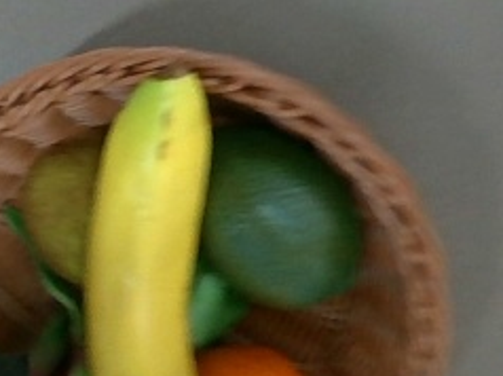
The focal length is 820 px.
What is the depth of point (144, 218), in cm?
30.3
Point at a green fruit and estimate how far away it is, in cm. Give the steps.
Pixel: (282, 214)
Edges: (283, 134), (283, 307)
Apparent size = 307 - 134 = 173 px
Real size ≈ 7.0 cm
Distance from the camera = focal length · real size / apparent size = 820 · 7.0 / 173 = 33.2 cm
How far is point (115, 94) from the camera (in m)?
0.336
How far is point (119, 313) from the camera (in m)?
0.307
